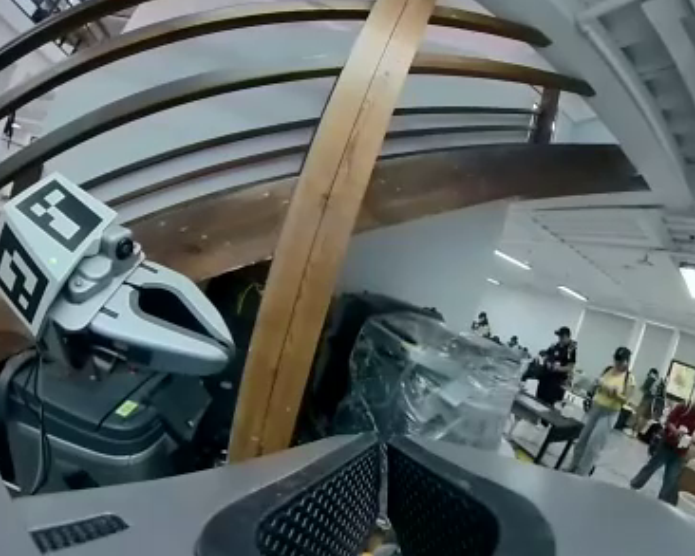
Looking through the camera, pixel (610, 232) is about 220 cm away.
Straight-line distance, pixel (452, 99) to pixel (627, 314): 423 cm.
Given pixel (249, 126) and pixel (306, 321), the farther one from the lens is pixel (249, 126).
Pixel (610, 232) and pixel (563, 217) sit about 53 cm from each other.
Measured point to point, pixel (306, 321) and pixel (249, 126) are 176 cm apart.
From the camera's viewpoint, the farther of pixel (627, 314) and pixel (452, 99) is pixel (627, 314).
